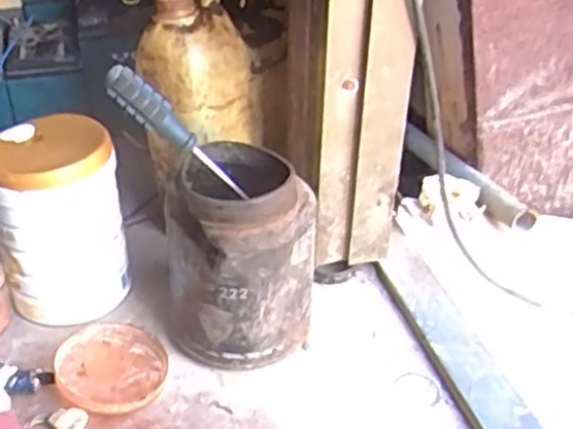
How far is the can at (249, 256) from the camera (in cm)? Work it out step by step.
Endpoints: (240, 142), (240, 370)
Real size ≈ 21.0 cm
Apparent size = 370 - 142 = 228 px
Focal length ≈ 740 px
Distance = focal length * real size / apparent size = 740 * 21.0 / 228 = 68.2 cm
